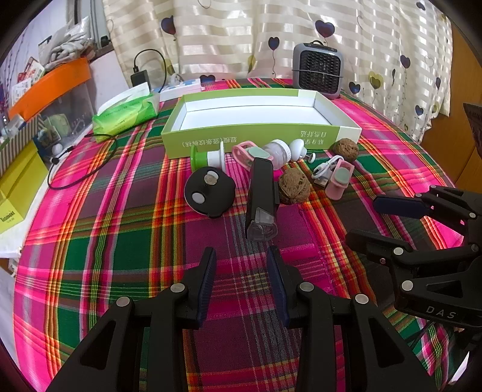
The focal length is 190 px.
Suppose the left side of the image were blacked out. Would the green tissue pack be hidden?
yes
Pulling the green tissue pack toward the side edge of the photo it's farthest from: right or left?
right
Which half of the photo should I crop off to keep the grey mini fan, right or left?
left
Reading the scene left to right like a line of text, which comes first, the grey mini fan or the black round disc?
the black round disc
